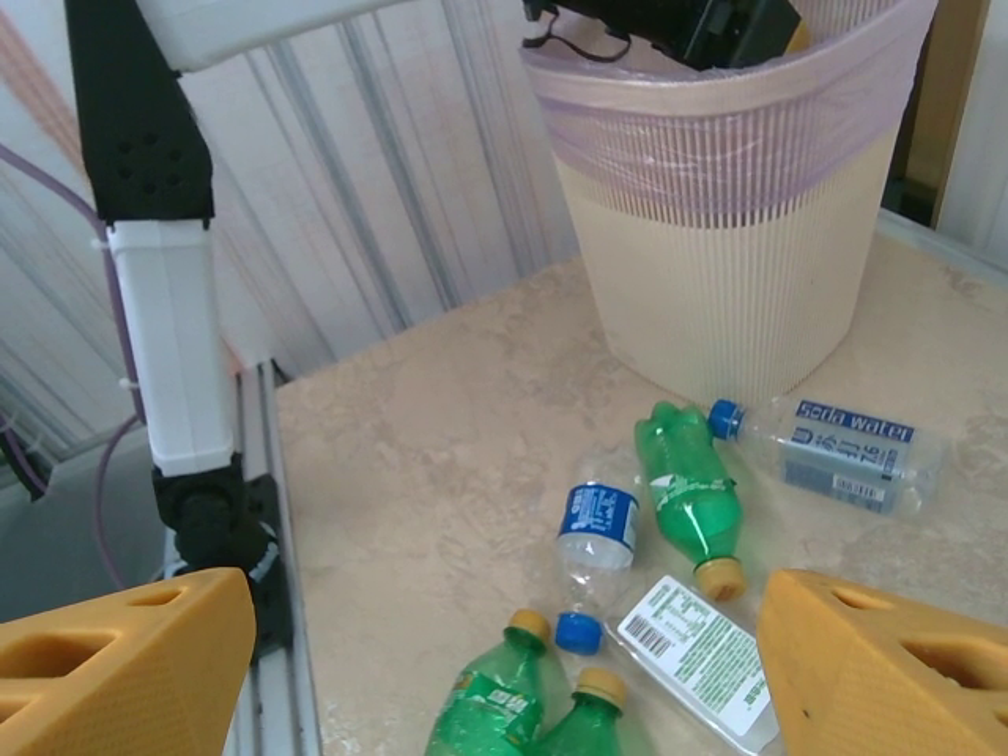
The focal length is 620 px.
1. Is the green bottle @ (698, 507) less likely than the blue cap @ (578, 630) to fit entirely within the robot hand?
Yes
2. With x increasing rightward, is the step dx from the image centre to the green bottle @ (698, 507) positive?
Yes
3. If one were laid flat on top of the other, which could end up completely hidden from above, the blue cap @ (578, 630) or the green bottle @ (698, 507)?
The blue cap
